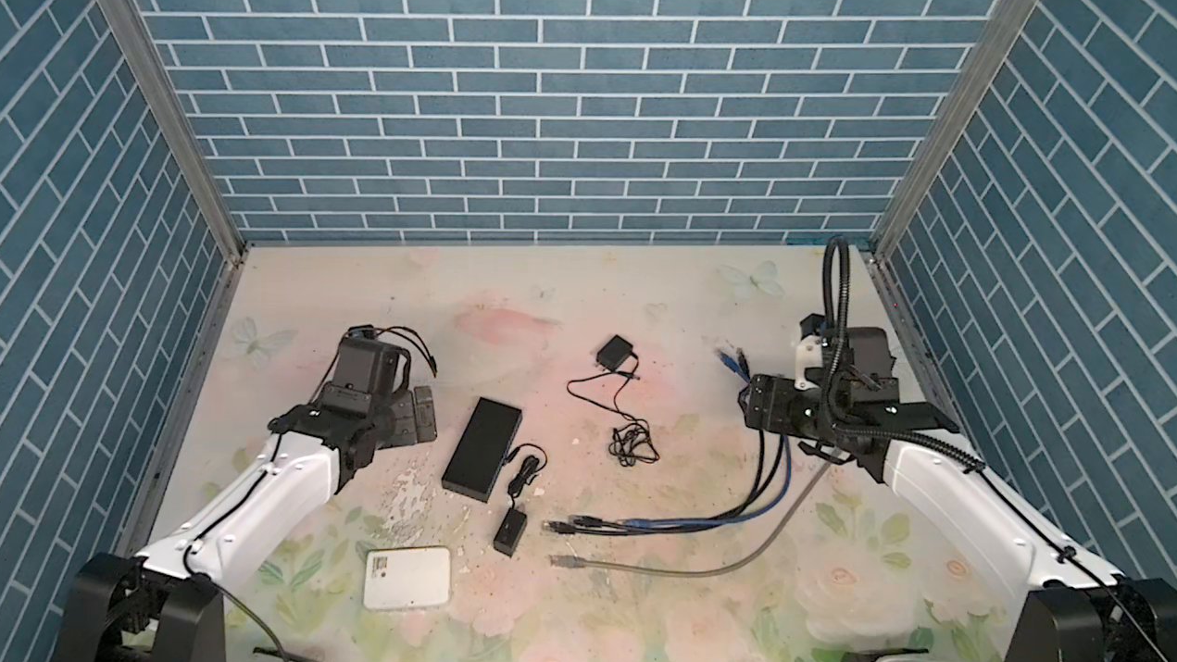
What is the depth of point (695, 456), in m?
0.977
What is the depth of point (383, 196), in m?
1.197
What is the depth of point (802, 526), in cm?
91.2
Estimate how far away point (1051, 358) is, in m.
0.877
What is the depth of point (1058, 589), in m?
0.441
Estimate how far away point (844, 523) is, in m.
0.910
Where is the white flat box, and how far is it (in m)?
(393, 576), 0.844 m
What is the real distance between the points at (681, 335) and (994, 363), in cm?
44.6
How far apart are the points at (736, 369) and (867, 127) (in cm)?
44.7
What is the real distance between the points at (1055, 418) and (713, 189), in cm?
58.6
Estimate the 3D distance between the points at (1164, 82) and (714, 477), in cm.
67.3
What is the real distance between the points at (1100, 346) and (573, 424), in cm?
65.3
